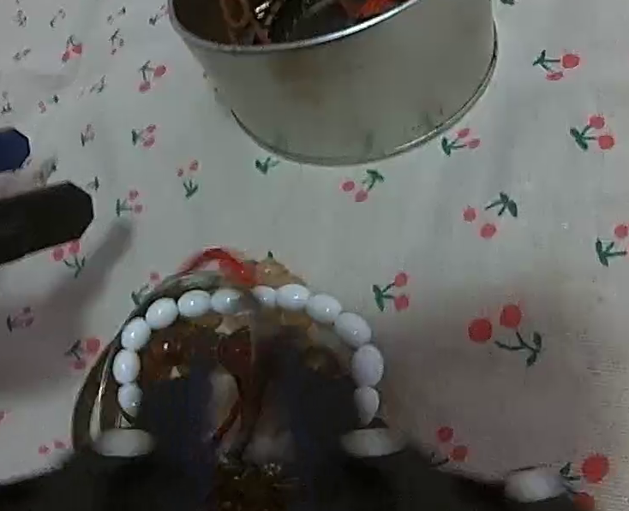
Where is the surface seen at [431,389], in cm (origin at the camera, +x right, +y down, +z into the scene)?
(2.9, 3.2, 12.2)

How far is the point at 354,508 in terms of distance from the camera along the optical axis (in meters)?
0.07

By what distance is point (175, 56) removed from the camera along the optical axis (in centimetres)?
20.4

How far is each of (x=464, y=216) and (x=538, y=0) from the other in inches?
3.34

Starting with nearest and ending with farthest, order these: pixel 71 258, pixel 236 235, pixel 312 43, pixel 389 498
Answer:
pixel 389 498
pixel 312 43
pixel 236 235
pixel 71 258

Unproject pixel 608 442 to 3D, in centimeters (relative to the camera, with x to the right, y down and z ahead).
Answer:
(6.5, 4.2, 9.8)

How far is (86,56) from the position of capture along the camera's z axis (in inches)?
9.48

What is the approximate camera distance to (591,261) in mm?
115

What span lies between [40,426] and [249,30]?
15.1cm

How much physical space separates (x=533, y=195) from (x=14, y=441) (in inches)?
6.91

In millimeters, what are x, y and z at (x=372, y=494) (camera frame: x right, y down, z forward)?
(10, 36, 75)

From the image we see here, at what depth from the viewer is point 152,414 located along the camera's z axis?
8.9 cm

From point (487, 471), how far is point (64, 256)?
165 mm

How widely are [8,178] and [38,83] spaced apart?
62 millimetres

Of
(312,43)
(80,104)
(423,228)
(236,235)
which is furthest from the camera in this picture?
(80,104)

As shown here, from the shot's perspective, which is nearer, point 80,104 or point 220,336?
point 220,336

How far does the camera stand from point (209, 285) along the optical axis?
0.15 m

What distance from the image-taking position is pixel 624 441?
0.314ft

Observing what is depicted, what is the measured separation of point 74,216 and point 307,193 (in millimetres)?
70

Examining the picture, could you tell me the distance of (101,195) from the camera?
193 mm

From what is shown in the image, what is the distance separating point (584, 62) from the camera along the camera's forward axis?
0.439 feet

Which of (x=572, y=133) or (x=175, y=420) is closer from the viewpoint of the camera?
(x=175, y=420)
